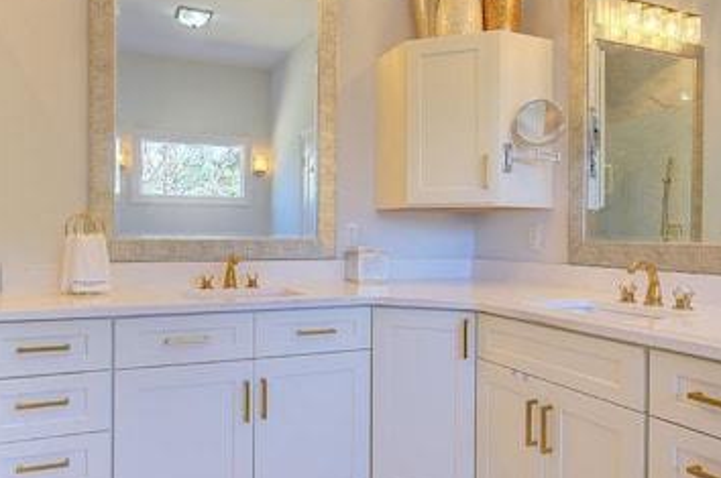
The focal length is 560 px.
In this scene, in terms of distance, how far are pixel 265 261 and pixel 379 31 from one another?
4.08 ft

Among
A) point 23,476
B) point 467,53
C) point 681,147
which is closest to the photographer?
point 23,476

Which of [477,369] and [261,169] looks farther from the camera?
[261,169]

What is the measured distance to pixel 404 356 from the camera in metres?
2.08

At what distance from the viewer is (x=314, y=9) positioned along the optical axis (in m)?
2.55

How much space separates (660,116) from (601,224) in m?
0.46

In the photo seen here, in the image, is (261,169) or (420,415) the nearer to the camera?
(420,415)

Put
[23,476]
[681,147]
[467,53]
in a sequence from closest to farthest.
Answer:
1. [23,476]
2. [681,147]
3. [467,53]

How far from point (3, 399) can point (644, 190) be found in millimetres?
2242

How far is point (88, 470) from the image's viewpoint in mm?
1715

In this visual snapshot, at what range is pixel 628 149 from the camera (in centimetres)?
215

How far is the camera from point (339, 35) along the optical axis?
261cm

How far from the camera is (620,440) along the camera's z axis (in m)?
1.43

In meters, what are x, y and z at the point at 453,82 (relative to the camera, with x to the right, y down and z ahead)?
(0.39, -0.67, 2.38)

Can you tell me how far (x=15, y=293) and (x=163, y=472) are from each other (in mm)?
862

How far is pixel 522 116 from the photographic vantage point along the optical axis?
7.67ft

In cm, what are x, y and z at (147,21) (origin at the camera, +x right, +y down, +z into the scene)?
(-87, -89, 226)

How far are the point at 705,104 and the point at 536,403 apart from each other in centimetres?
113

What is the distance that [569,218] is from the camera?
93.2 inches

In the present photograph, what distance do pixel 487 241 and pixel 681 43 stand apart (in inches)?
47.8

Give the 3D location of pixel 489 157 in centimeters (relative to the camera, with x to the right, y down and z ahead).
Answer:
(54, -34, 233)

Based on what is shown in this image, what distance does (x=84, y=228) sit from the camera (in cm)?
218

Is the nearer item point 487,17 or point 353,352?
point 353,352
